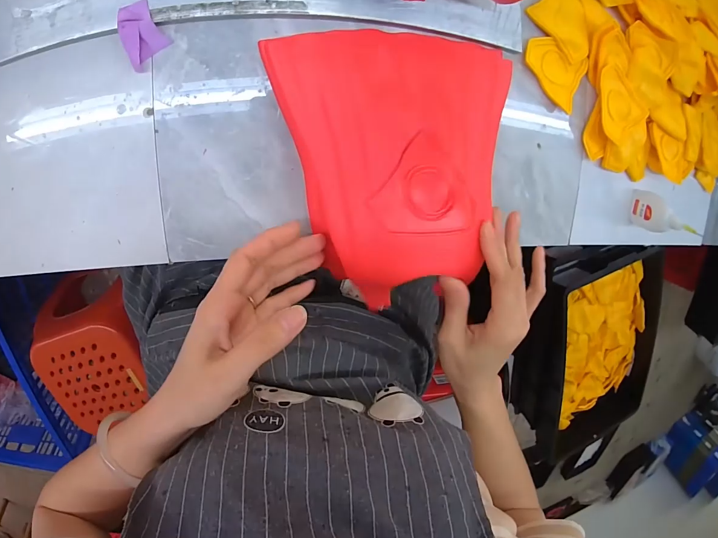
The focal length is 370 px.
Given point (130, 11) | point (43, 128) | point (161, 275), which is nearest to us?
point (130, 11)

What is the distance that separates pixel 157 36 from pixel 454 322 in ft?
1.034

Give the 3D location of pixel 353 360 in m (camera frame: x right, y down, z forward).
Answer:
(-0.004, 0.083, 0.332)

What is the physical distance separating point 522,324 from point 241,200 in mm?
245

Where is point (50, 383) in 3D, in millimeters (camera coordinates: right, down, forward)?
(-670, 252, 578)

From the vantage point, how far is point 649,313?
713 millimetres

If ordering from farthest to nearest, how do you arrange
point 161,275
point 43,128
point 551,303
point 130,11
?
point 551,303 > point 161,275 > point 43,128 > point 130,11

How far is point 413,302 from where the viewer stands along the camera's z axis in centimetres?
39.5

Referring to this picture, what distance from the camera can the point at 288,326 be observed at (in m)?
0.209

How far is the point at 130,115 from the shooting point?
0.738ft

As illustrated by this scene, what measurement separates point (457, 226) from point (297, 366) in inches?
6.95

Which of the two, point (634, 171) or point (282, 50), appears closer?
point (282, 50)

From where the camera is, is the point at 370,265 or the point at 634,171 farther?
the point at 634,171

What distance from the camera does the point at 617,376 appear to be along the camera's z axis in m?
0.823

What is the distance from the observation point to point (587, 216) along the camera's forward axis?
1.199 ft

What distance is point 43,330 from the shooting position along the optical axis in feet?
1.887

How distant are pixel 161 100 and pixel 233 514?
0.910ft

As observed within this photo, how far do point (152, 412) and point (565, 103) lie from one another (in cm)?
43.1

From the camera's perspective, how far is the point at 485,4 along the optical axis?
0.783ft

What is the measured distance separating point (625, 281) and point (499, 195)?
0.606 m

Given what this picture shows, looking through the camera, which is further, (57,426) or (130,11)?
(57,426)

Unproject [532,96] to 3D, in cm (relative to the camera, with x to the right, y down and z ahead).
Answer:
(16.5, -15.9, 29.3)

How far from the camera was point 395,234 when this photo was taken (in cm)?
24.7
